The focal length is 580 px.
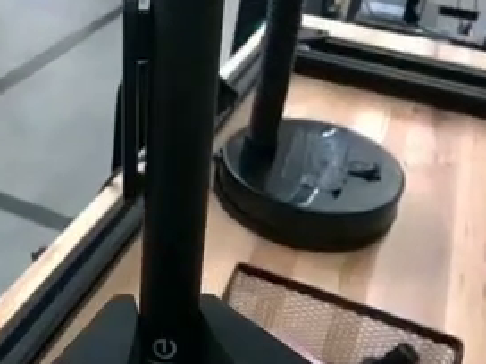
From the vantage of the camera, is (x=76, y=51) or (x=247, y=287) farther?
(x=76, y=51)

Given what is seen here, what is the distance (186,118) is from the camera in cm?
8.7

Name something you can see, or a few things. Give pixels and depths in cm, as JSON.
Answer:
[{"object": "pen", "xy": [172, 168], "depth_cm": 8.8}]

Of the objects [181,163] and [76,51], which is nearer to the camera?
[181,163]

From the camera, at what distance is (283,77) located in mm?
393

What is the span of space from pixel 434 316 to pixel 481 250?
8.4cm

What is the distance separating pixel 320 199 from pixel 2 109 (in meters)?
2.06

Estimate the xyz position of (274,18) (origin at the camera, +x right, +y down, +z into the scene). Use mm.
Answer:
(17, -99, 373)

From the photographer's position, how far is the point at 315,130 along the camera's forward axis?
45.9 centimetres

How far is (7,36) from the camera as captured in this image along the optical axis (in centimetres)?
275.9

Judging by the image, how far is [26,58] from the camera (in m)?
2.60

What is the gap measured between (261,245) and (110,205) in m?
0.10

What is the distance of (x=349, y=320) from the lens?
0.924 ft

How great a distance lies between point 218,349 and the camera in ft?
0.27

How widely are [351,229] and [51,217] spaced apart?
1457 millimetres

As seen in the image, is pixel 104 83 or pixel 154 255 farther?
pixel 104 83

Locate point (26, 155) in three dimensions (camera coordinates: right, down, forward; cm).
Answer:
(-75.5, -9.5, 193.5)

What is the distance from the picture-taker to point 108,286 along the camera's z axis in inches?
12.92
